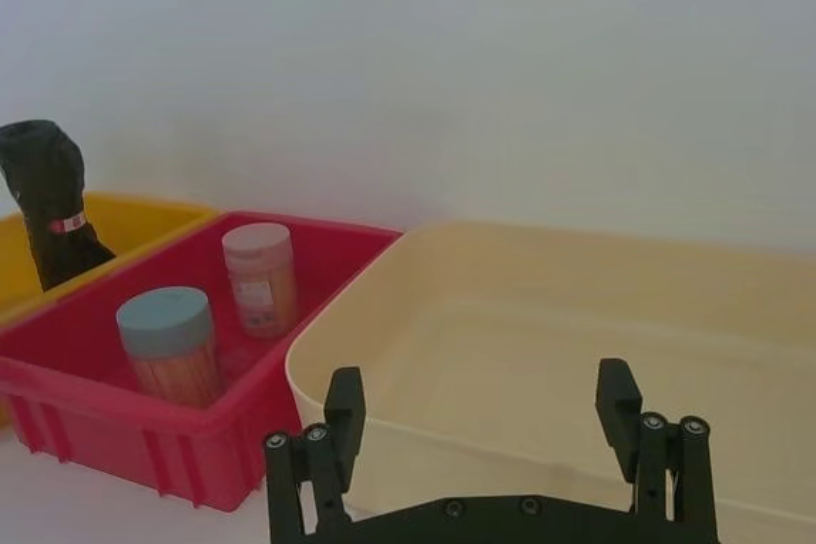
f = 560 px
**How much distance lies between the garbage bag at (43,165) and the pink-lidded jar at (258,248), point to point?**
16.6 cm.

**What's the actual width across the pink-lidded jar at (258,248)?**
4.6 cm.

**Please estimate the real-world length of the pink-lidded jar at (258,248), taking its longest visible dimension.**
9.0 cm.

